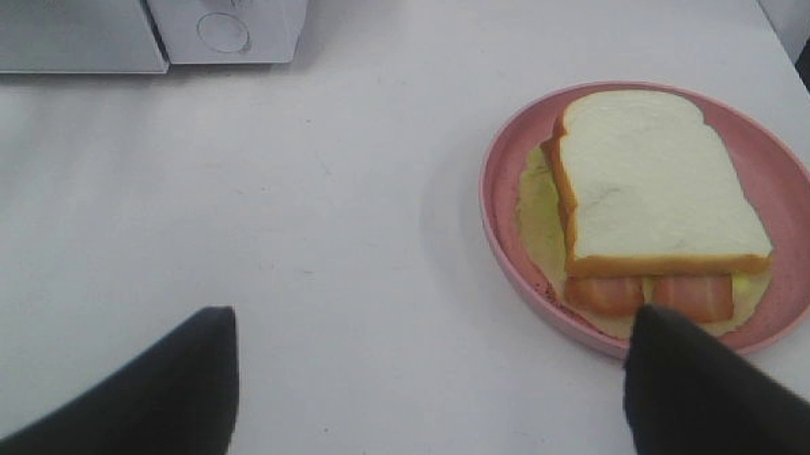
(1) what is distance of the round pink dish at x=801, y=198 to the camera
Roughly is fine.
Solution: The z-distance from the camera to the round pink dish at x=801, y=198 is 42 cm.
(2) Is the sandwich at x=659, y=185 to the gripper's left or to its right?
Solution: Relative to my fingers, the sandwich at x=659, y=185 is on my right.
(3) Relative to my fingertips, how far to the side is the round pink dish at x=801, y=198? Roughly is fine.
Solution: Measured sideways from the fingers, the position of the round pink dish at x=801, y=198 is 23 cm right.
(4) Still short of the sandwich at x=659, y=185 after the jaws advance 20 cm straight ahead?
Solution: yep
